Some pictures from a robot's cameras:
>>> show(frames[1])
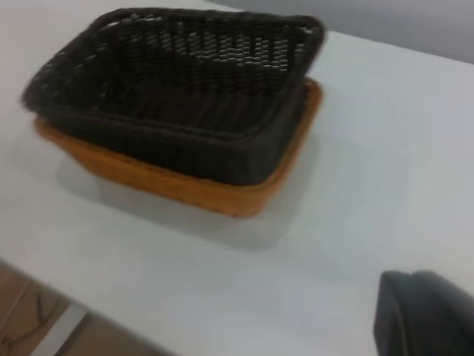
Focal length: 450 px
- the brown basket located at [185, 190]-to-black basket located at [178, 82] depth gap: 16 cm
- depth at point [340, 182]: 54 cm
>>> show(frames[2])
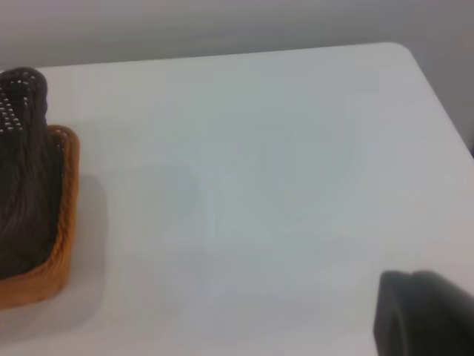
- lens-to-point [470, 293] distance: 44 cm
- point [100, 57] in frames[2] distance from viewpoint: 75 cm
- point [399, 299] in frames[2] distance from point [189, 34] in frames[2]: 69 cm
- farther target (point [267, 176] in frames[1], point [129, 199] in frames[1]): point [129, 199] in frames[1]
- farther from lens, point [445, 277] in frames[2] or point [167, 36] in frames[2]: point [167, 36] in frames[2]
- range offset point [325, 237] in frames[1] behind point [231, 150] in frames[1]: 11 cm
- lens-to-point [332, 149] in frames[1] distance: 57 cm
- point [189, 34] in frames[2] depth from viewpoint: 73 cm
